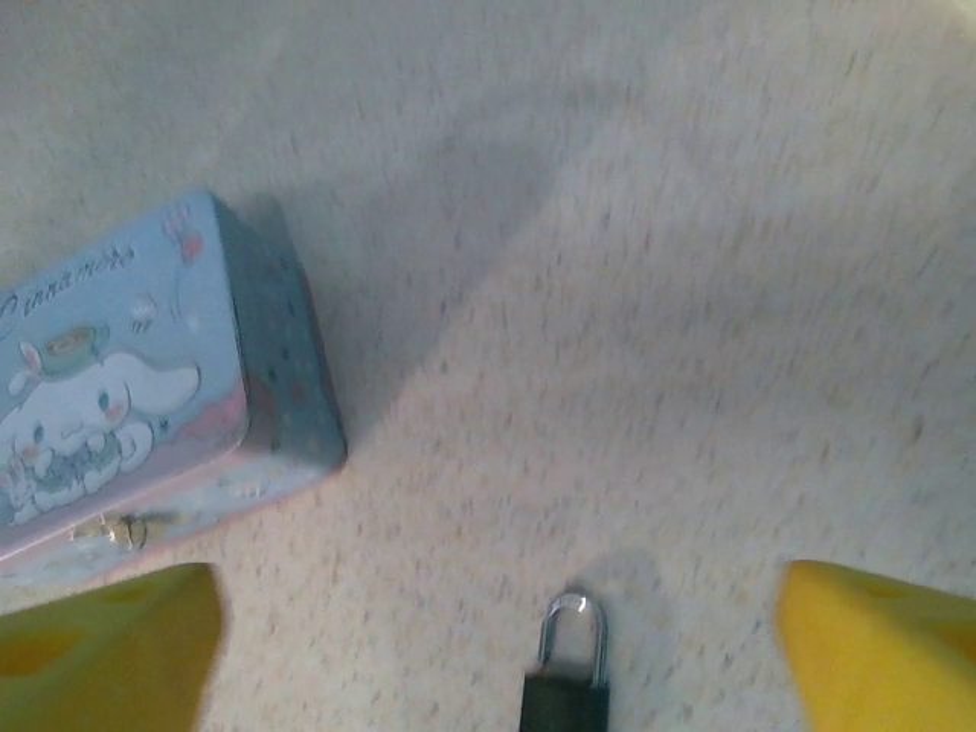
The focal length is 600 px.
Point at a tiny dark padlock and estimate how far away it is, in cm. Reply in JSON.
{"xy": [565, 694], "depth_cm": 21.2}
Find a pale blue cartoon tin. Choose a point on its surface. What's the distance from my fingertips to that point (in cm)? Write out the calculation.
Where the fingertips would meet: at (499, 594), depth ~ 9.3 cm
Pale blue cartoon tin: at (168, 403), depth ~ 22.9 cm
Ahead = object depth - fingertip depth = 22.9 - 9.3 = 13.6 cm
Right of the fingertips ~ -12.6 cm
Down from the fingertips ~ -2.3 cm
Straight-line distance = sqrt(ahead**2 + right**2 + down**2) = sqrt(13.6**2 + (-12.6)**2 + (-2.3)**2) = 18.7 cm
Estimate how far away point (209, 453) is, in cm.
21.6
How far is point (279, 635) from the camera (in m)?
0.265
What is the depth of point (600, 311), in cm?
26.7
